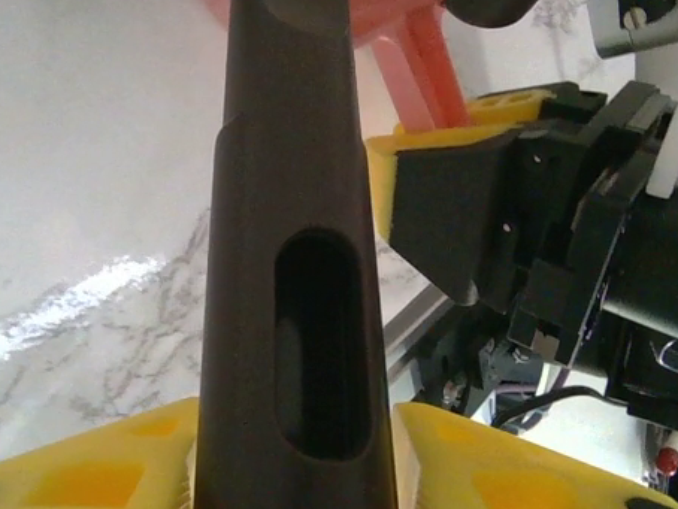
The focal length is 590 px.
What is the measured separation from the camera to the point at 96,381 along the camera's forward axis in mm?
178

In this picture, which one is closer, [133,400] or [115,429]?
[115,429]

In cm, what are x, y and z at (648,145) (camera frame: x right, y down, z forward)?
(9.1, -3.2, 17.6)

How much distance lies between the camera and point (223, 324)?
0.071 m

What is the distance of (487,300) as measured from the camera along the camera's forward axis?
0.196 metres

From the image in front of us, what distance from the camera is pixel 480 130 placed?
0.613 ft

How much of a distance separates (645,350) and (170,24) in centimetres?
26.8

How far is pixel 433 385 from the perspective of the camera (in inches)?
12.58

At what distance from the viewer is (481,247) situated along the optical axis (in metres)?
0.184

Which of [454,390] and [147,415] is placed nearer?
[147,415]

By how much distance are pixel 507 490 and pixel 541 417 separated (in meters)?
0.398

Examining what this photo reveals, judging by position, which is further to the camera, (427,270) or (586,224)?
(427,270)

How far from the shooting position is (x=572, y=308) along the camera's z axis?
16.5cm

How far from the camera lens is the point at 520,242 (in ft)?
0.594

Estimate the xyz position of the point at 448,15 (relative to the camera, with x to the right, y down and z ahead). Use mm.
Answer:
(54, -118, 291)

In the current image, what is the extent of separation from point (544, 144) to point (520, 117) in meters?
0.046

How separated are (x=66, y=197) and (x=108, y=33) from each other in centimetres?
4.9

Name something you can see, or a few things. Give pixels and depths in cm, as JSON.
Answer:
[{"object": "hand brush", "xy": [291, 269], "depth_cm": 8.2}]
